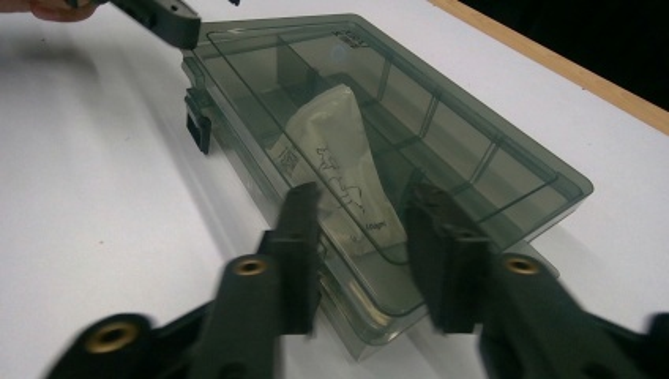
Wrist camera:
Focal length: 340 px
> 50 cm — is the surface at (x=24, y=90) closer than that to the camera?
yes
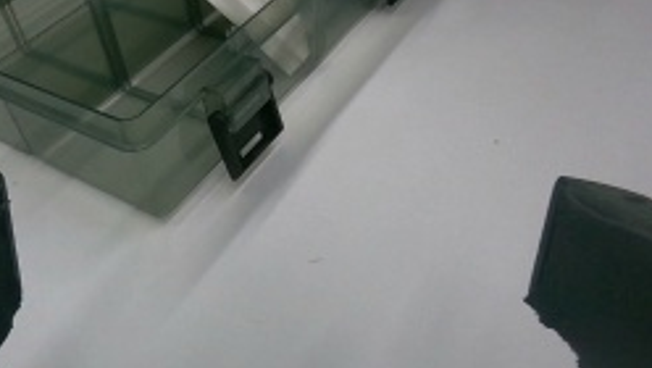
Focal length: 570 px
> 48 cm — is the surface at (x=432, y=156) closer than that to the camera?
yes
